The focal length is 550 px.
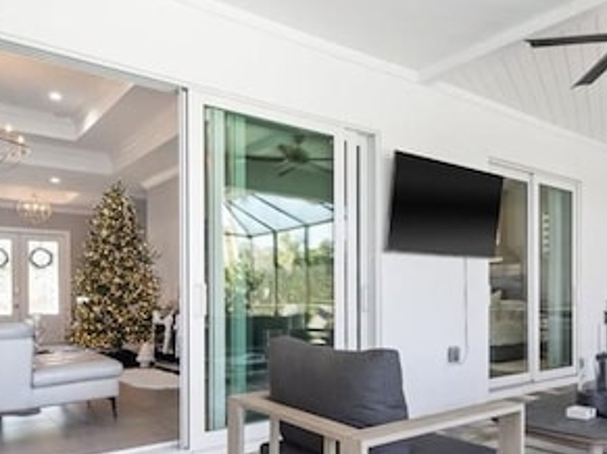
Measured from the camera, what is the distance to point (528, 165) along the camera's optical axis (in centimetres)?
571

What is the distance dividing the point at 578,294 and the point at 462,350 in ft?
7.13

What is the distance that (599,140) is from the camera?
6384 millimetres

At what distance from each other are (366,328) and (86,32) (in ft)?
8.64

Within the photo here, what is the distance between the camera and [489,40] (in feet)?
13.5

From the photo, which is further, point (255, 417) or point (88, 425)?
point (88, 425)

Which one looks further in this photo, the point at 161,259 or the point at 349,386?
the point at 161,259

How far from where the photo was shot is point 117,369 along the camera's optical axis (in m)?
4.99

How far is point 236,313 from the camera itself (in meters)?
3.94

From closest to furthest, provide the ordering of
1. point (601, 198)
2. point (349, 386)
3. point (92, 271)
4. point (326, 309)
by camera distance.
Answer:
point (349, 386), point (326, 309), point (601, 198), point (92, 271)

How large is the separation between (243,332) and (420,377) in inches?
65.7

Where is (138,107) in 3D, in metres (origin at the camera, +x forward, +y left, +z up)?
(6.38, 1.59, 1.17)

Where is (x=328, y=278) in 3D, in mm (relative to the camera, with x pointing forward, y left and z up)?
(4348, -221, -415)

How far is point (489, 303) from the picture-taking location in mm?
5278

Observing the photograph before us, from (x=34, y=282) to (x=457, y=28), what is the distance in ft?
31.0

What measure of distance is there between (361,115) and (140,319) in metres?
5.44

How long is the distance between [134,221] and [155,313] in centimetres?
141

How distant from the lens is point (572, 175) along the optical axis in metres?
6.13

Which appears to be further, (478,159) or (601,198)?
(601,198)

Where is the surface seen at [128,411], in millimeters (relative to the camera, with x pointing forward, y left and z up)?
(5234, 1540, -1707)

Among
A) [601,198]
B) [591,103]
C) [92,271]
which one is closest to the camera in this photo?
[591,103]

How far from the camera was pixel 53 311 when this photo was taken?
11085 mm

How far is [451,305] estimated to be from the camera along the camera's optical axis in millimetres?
4909
